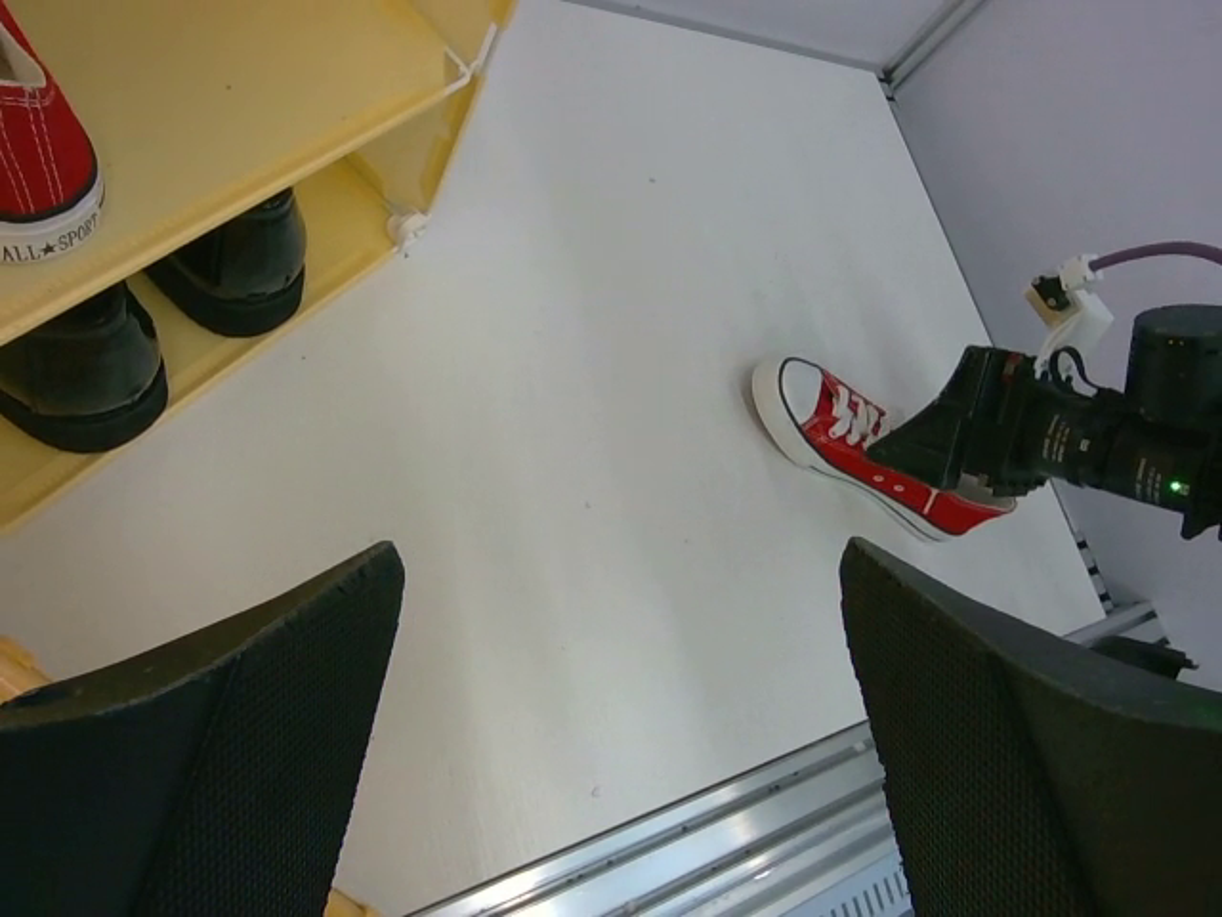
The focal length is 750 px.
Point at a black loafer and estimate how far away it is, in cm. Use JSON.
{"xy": [83, 381], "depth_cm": 35.0}
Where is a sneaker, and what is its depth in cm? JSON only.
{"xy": [821, 421], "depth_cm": 61.1}
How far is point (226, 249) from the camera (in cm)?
39.9
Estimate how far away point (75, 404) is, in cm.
36.2
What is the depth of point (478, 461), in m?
0.510
